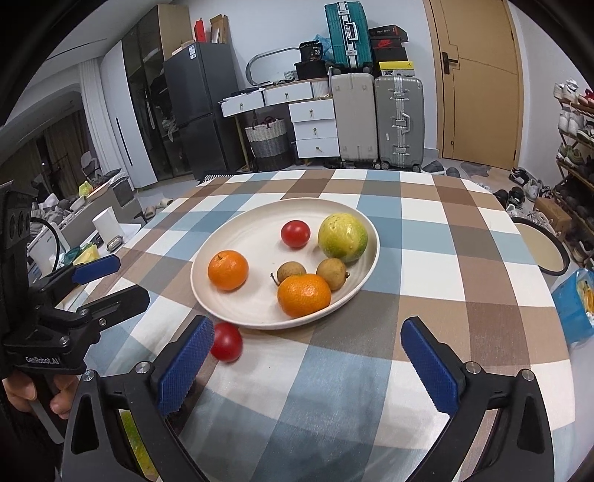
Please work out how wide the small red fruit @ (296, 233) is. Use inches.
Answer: 1.2
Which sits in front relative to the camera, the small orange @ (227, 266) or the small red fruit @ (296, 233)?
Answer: small orange
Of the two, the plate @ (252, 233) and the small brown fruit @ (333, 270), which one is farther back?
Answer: plate
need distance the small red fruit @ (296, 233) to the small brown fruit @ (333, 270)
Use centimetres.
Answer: 7.5
